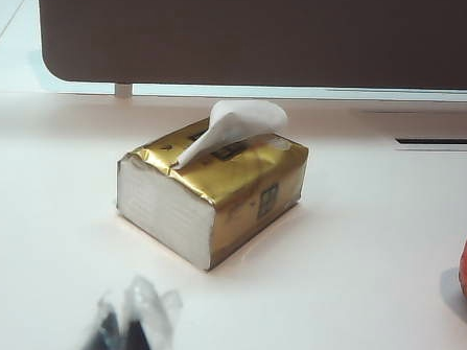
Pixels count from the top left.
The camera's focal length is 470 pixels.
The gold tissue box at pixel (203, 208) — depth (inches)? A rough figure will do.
13 inches
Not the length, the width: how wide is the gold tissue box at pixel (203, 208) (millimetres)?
132 millimetres
